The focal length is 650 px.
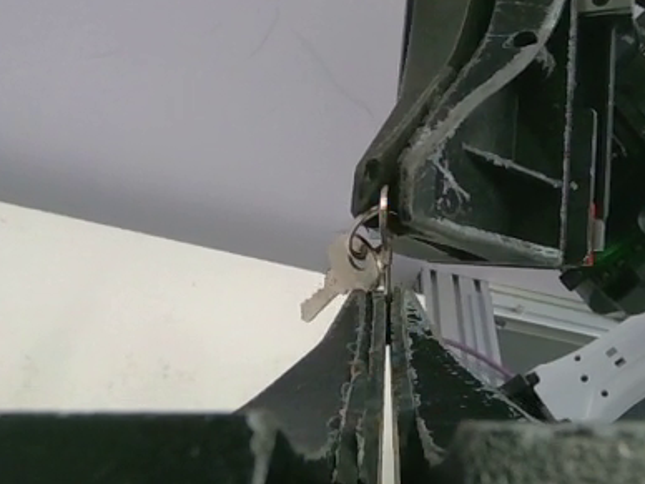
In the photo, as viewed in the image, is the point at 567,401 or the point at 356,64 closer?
the point at 567,401

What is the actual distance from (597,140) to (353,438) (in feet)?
0.549

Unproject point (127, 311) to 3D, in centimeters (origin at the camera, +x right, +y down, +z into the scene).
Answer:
(-19.1, 6.9, 66.7)

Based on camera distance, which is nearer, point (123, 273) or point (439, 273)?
point (123, 273)

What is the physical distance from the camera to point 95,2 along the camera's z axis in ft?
2.099

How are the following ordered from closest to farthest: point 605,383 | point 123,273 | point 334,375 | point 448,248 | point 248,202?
1. point 334,375
2. point 448,248
3. point 605,383
4. point 123,273
5. point 248,202

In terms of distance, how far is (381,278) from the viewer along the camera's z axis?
14.2cm

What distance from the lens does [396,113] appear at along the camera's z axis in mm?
166

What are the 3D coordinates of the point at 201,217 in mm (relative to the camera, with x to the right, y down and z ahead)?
(-142, -30, 796)

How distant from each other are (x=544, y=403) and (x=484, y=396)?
444mm

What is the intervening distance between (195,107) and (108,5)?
12.6cm

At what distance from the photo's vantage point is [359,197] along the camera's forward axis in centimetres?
14.1

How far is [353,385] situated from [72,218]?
0.722 meters

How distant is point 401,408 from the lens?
8.1 centimetres

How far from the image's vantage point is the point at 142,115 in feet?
2.346

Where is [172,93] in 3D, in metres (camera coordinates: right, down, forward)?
(-0.156, -0.155, 0.694)

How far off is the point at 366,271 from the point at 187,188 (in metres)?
0.651

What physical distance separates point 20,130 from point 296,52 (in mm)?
323

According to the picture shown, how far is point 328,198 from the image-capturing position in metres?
0.762

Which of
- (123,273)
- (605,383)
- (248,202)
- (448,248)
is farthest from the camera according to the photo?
(248,202)

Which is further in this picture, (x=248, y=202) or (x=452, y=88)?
(x=248, y=202)

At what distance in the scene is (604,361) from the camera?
1.584 ft

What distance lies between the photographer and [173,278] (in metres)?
0.715
